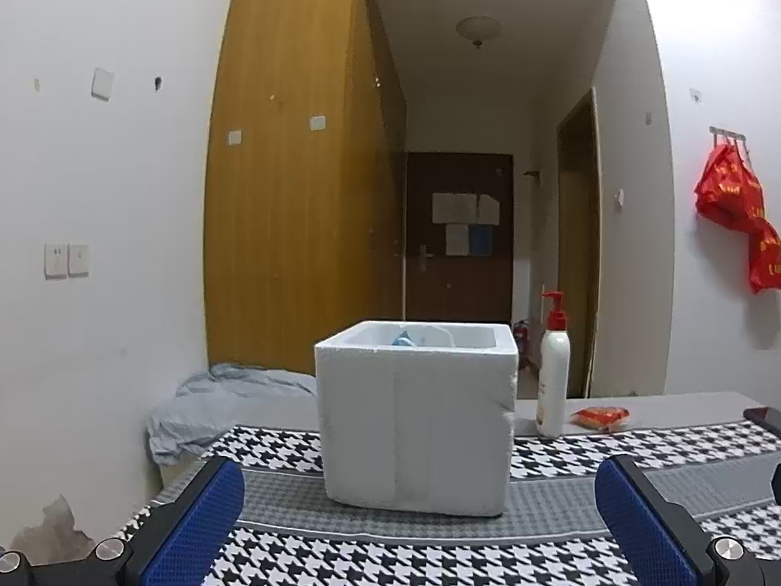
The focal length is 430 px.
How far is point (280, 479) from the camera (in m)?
0.44
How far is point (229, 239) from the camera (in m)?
1.54
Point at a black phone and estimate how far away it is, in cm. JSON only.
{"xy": [755, 415], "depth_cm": 52.9}
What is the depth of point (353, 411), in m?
0.37
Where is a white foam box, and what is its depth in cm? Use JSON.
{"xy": [416, 427], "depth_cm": 36.4}
